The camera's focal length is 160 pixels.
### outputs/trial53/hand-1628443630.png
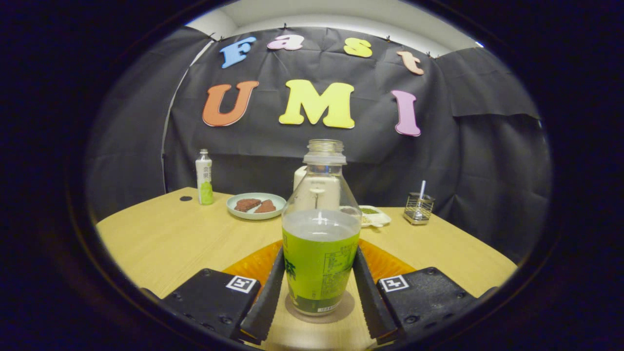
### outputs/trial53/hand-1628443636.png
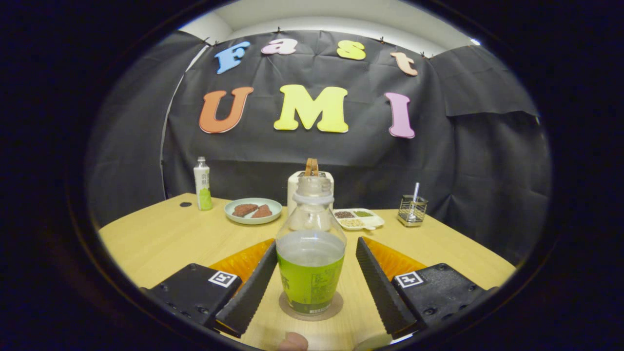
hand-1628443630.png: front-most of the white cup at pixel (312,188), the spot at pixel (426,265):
the white cup at pixel (312,188)
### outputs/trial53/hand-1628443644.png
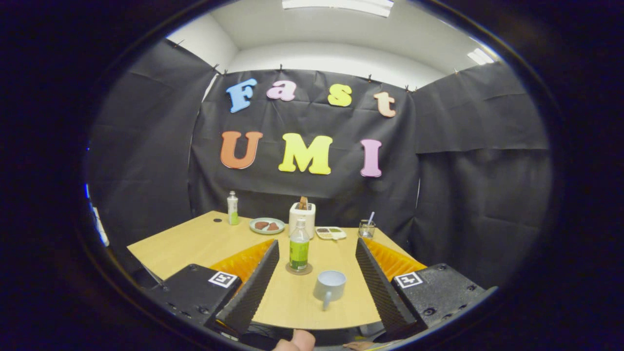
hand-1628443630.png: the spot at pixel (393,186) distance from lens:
68.6 cm
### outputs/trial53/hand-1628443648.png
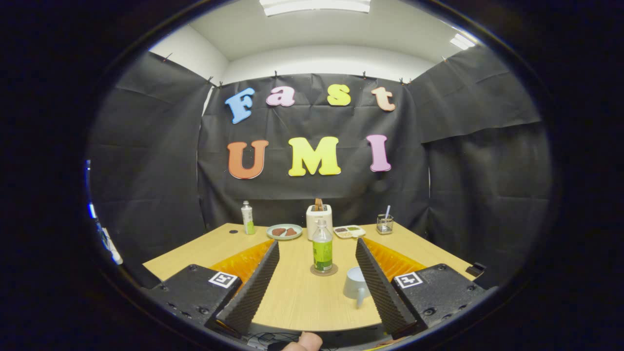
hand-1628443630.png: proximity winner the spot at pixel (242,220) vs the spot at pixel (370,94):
the spot at pixel (242,220)
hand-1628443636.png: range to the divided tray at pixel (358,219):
48.5 cm
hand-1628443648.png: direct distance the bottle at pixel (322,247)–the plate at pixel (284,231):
47.5 cm
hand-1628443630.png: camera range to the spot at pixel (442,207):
70.6 cm
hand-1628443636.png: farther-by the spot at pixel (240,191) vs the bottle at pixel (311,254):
56.0 cm
